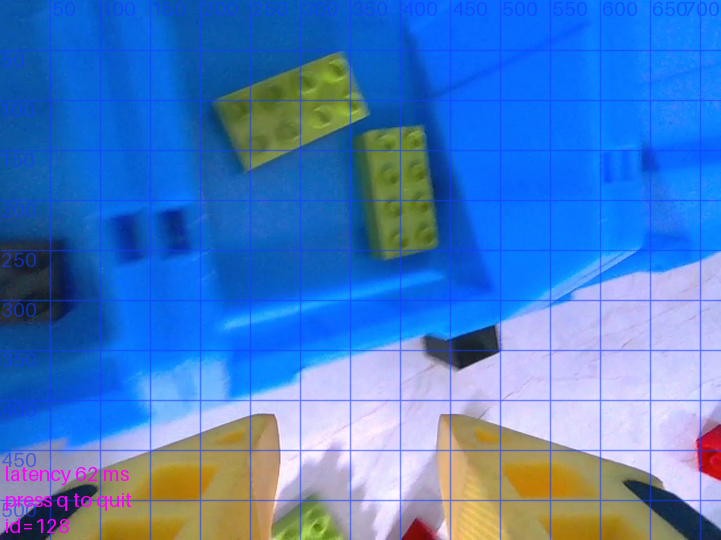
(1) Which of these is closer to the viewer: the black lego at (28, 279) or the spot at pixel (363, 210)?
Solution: black lego at (28, 279)
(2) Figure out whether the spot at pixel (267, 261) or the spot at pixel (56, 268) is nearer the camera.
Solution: spot at pixel (56, 268)
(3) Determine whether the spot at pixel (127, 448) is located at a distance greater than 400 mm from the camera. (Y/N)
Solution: N
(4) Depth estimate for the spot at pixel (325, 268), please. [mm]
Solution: 229
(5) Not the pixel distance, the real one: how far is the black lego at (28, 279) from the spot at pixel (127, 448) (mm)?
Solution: 90
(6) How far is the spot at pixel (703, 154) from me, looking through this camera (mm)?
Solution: 254
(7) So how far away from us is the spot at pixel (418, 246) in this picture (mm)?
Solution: 229
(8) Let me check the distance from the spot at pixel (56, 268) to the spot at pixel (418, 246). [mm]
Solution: 159
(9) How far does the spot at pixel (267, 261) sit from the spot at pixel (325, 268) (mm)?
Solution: 30
